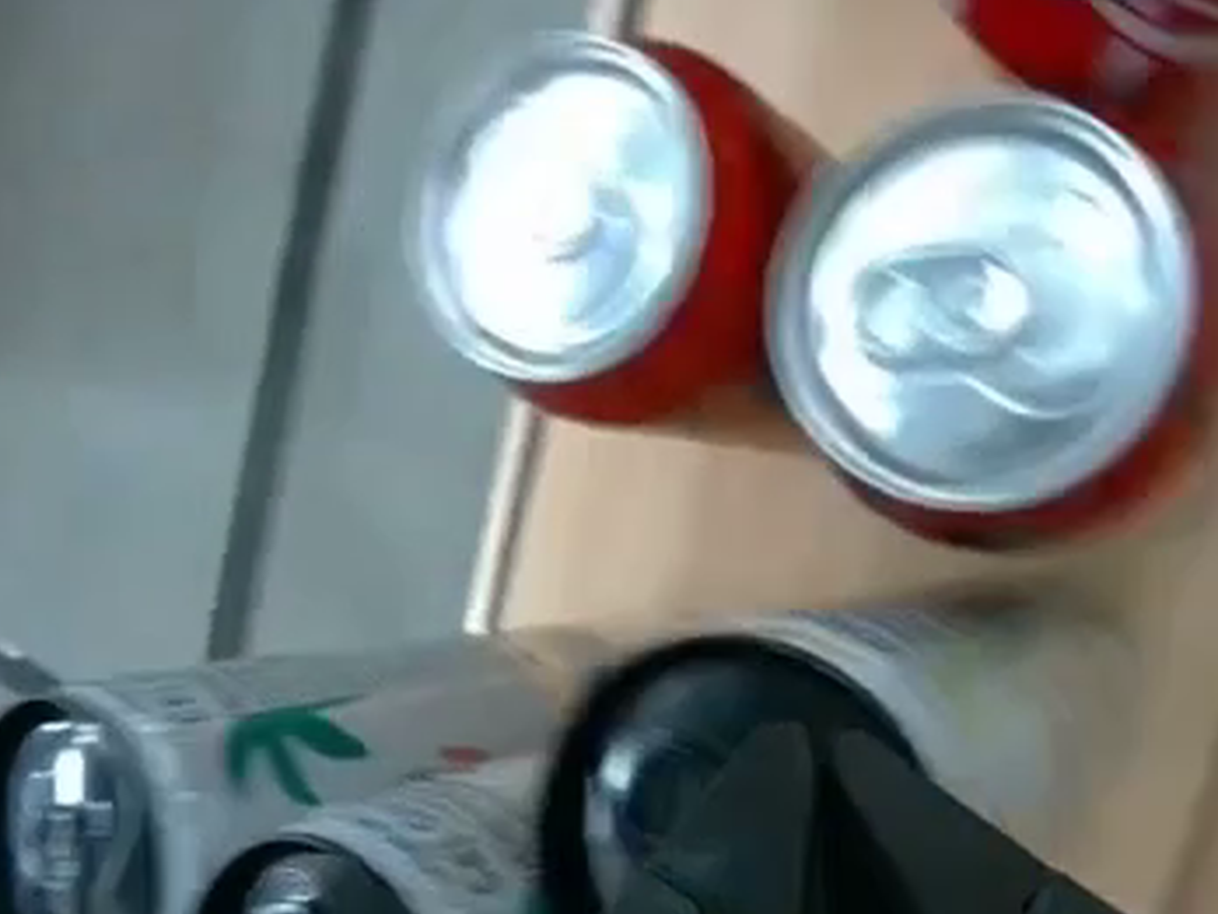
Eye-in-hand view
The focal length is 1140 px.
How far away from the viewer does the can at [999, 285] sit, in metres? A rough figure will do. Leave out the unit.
0.15
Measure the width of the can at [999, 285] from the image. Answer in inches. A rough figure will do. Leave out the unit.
2
